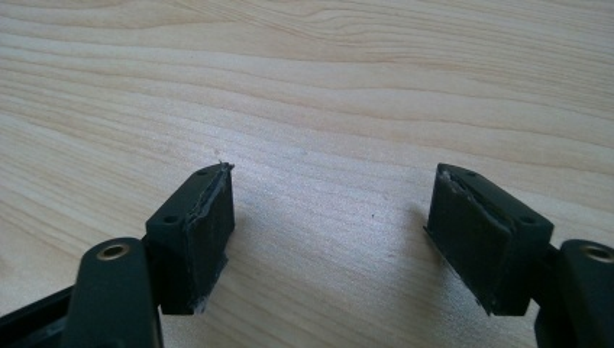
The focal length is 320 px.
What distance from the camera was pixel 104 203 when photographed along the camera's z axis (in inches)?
4.28

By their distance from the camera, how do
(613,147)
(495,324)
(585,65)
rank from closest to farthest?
(495,324)
(613,147)
(585,65)

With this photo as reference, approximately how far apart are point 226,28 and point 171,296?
0.130m

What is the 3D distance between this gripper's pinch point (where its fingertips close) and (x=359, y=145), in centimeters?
2.2

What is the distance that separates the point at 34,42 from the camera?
0.148m

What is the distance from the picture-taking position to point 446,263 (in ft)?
0.327

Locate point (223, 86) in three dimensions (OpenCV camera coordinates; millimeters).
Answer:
(-35, -37, 135)

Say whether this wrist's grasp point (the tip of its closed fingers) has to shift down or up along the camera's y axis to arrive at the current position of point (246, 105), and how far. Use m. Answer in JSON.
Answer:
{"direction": "up", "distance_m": 0.035}

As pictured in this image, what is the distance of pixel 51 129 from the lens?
0.124 m

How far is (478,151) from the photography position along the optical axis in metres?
0.119

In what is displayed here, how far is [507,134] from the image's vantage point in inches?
4.85

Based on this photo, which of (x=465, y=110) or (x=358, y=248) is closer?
(x=358, y=248)

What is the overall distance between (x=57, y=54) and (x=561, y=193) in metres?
0.218

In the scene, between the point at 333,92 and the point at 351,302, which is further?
the point at 333,92

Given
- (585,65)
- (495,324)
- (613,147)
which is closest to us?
(495,324)

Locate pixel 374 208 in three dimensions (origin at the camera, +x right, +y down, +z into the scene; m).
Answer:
(0.023, 0.012, 0.108)

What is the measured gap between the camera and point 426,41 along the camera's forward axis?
0.487 feet

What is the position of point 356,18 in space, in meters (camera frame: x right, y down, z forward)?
(0.025, -0.078, 0.157)

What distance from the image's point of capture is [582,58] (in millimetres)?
143

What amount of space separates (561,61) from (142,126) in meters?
0.185

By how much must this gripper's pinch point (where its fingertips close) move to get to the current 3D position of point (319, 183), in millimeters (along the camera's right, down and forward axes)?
(-4, -3, 0)

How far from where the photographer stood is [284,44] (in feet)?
0.484

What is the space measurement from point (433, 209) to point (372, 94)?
2.22 inches

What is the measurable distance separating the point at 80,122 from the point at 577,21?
234 millimetres

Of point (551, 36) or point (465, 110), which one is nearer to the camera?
point (465, 110)

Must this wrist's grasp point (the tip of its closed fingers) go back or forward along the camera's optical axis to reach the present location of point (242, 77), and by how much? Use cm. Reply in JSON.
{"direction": "forward", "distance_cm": 2.5}

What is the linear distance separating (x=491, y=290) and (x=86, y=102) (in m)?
0.157
